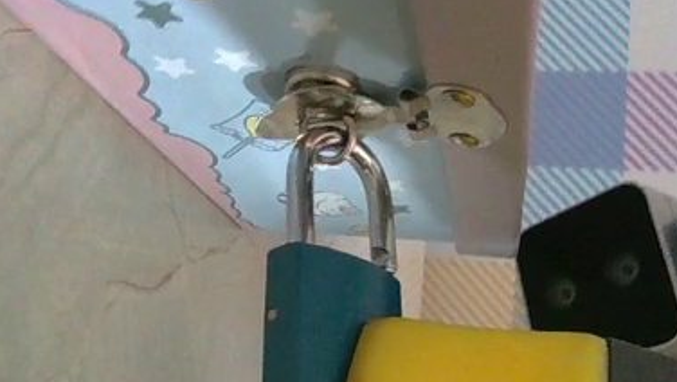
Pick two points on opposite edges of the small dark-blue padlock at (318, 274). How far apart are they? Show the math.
True size ≈ 2.0 cm
Opposite edges: (266, 272), (394, 277)
Size in pixels = √((394 − 266)² + (277 − 272)²) = 128 px
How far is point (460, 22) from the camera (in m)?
0.085
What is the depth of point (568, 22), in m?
0.649
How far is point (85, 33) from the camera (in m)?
0.106
